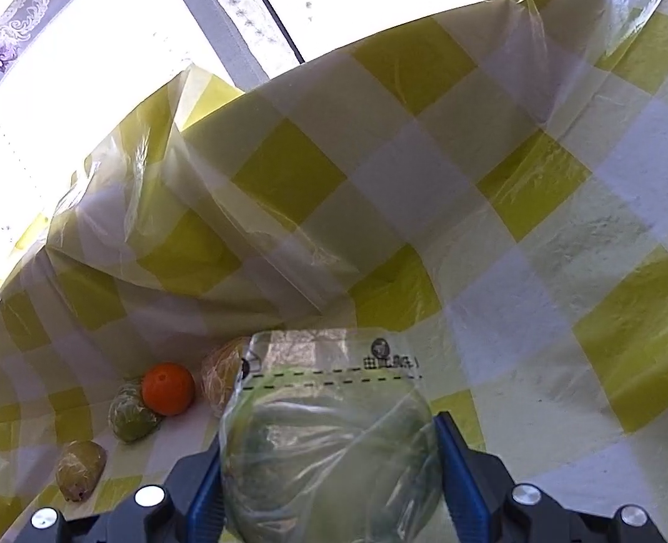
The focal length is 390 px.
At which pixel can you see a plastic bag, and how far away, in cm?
x=330, y=477, 8cm
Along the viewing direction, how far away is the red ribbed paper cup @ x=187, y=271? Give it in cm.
I don't see any red ribbed paper cup in this image.
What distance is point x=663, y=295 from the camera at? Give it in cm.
about 11cm
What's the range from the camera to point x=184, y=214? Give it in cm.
about 24cm
